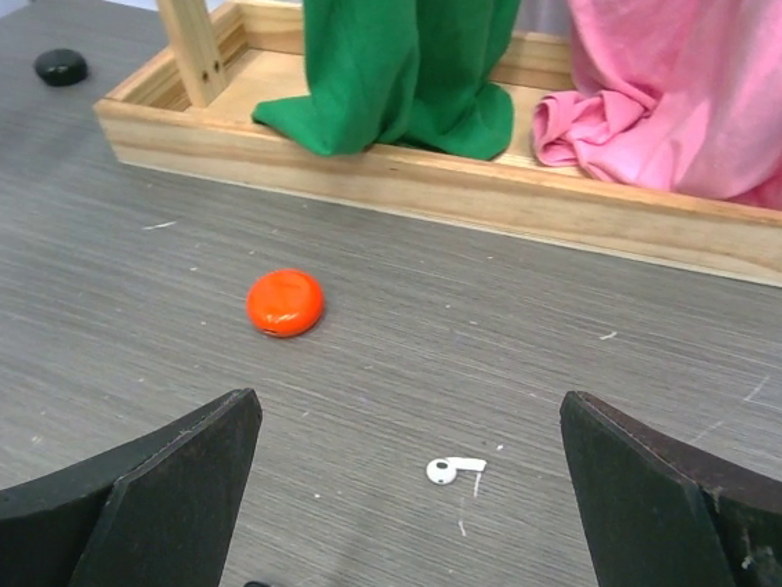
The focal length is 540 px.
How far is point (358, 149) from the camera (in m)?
0.36
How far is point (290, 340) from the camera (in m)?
0.35
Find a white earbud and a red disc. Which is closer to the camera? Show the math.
White earbud: pixel (442, 470), depth ≈ 29.0 cm
Red disc: pixel (286, 303), depth ≈ 34.4 cm
Comparison: 29.0 < 34.4
Closer to the camera: white earbud
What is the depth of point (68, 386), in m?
0.33
